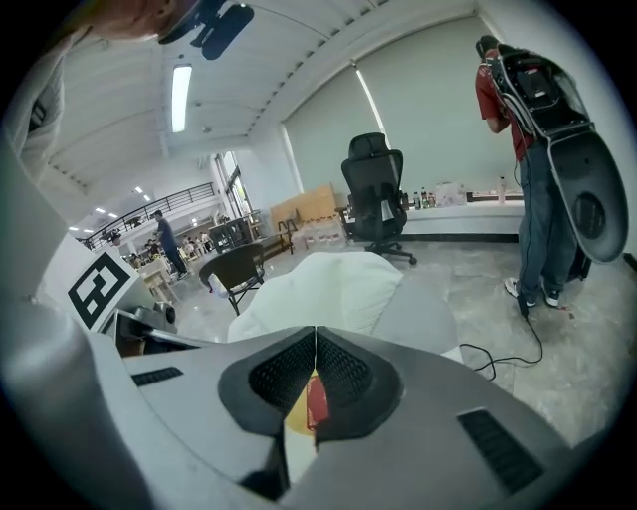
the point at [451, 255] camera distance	1.19 metres
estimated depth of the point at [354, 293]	0.54 metres
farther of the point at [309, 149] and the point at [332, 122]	the point at [309, 149]
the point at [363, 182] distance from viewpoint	1.06 metres
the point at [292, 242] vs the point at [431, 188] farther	the point at [292, 242]
